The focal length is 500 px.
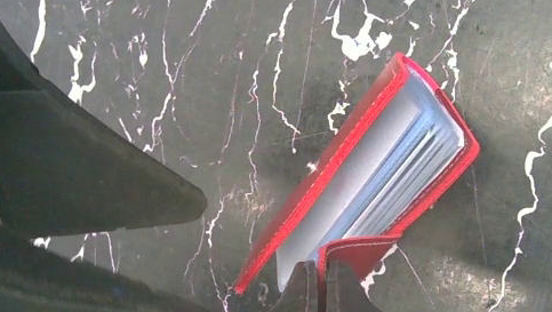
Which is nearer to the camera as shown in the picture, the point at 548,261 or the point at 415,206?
the point at 415,206

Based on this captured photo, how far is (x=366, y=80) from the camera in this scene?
9.31 inches

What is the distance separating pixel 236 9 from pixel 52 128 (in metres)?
0.123

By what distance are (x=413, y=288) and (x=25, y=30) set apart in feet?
1.002

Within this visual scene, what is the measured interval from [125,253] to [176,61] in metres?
0.126

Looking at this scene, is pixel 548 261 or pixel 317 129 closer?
pixel 548 261

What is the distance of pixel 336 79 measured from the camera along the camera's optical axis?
245mm

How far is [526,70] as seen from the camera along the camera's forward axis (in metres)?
0.200

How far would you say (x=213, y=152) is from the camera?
28.5cm

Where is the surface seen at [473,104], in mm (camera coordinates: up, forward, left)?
(23, 211, -87)

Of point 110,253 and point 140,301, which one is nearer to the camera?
point 140,301

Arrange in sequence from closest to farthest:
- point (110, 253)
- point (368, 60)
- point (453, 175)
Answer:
point (453, 175)
point (368, 60)
point (110, 253)

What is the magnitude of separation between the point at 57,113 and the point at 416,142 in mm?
126

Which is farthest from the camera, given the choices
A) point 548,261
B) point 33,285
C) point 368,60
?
point 368,60

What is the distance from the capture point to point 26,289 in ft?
0.349

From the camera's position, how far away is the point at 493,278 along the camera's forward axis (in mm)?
207

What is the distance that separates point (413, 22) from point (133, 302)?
17.0 cm

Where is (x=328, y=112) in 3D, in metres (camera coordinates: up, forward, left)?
(0.021, 0.247, -0.027)

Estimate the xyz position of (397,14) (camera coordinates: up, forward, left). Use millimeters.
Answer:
(64, 228, -56)

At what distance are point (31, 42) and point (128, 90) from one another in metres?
0.094

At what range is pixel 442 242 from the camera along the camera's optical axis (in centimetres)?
21.9

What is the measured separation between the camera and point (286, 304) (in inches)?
4.02

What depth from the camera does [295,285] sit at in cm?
11.6
